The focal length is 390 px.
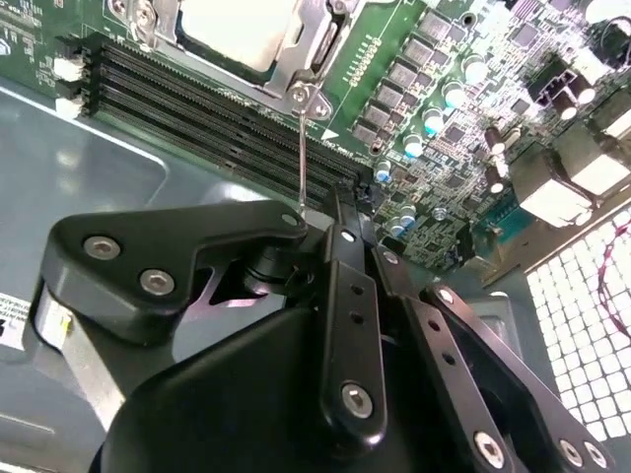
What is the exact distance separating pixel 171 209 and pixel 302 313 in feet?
0.126

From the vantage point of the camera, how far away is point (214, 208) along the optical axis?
9.9 centimetres

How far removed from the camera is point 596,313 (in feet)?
0.467

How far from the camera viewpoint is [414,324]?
0.296 ft

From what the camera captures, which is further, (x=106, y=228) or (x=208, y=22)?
(x=208, y=22)

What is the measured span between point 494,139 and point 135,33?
15.9 cm

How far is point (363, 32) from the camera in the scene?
153 mm

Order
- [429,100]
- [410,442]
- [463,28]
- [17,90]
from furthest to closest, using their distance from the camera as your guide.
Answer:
[17,90], [429,100], [463,28], [410,442]

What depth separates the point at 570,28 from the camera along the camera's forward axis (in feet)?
0.463

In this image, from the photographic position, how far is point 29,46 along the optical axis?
0.590ft

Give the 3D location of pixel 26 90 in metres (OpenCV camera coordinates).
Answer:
(-0.145, -0.073, 0.194)

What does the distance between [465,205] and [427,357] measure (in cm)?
14.2

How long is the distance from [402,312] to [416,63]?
0.105 meters

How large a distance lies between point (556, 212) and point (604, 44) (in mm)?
64

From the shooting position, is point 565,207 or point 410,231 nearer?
point 565,207

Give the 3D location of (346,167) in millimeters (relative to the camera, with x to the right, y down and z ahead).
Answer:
(16, -34, 196)

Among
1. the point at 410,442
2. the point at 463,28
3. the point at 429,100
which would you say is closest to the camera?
the point at 410,442

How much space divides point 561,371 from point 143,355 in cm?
14.9

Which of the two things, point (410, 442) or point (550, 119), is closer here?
point (410, 442)

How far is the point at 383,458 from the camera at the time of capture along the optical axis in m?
0.063

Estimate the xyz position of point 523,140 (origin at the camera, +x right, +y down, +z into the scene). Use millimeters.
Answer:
(94, -42, 174)

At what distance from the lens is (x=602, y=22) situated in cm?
13.8

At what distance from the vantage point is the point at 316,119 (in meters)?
0.182
